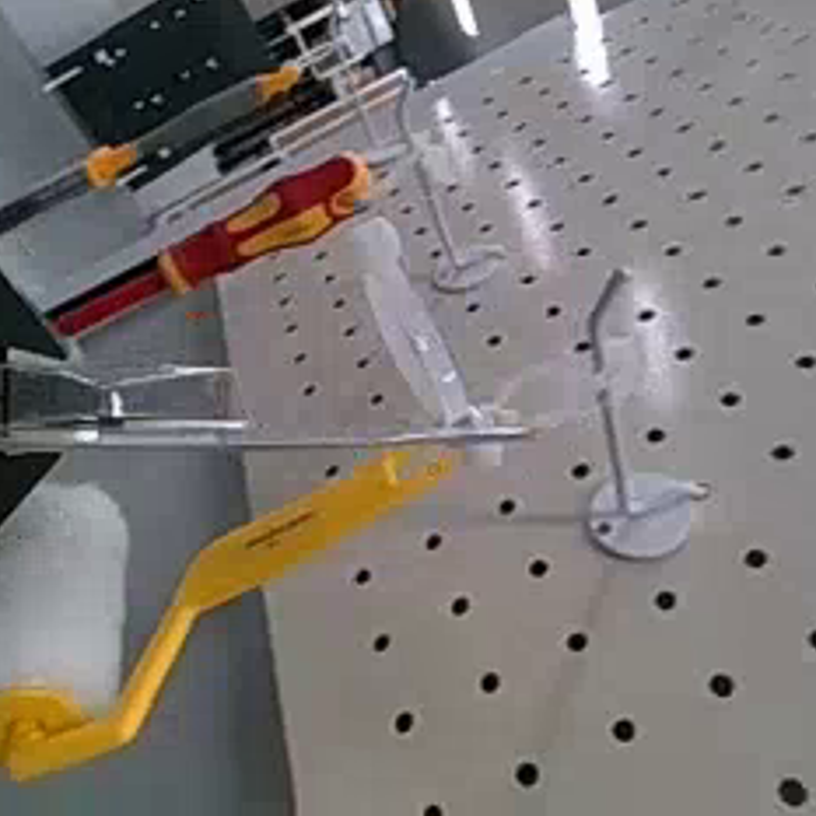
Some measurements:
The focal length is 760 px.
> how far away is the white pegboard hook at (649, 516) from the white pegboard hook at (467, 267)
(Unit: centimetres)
18 centimetres.
